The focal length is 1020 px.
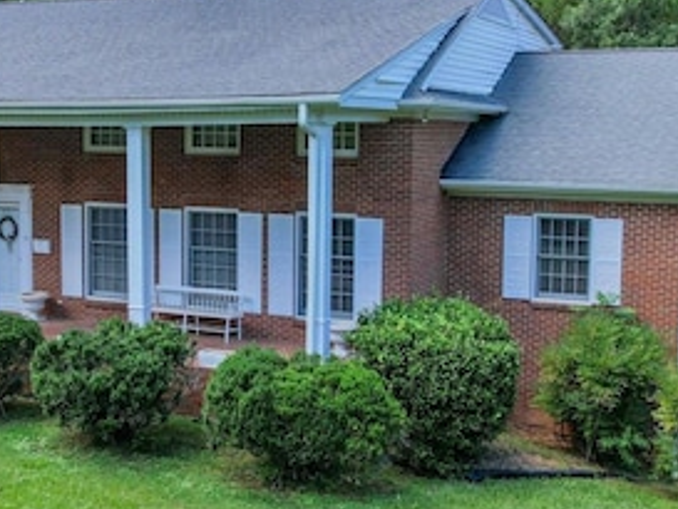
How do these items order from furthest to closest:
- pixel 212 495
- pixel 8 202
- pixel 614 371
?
pixel 8 202 → pixel 614 371 → pixel 212 495

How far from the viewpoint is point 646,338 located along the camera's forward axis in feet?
41.6

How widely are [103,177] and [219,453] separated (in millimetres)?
6312

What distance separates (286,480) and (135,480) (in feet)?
4.96

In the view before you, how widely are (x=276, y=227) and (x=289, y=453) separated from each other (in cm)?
550

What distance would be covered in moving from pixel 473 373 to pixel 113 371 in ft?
12.7

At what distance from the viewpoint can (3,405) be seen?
12.4 metres

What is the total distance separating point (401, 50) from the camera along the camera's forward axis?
13142 millimetres

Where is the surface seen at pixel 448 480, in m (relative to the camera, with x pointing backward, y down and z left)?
(-11.11, 2.41, -1.14)

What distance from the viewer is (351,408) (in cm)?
986

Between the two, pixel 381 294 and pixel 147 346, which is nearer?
pixel 147 346

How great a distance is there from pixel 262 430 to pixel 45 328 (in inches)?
260

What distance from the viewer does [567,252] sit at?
14208mm

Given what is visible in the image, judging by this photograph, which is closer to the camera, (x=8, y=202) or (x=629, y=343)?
(x=629, y=343)

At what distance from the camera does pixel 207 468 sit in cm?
1067

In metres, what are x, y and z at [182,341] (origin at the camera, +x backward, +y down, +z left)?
(-11.46, 0.98, 1.78)

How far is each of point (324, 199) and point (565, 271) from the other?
3906mm

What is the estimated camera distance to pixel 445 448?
11.2 meters

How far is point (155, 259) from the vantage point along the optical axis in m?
15.7

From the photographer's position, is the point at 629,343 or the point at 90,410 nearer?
the point at 90,410

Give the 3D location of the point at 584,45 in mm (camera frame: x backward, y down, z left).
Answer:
(-27393, -5455, -6352)

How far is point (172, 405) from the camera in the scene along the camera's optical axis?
37.2 ft

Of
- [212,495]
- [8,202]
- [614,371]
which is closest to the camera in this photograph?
[212,495]
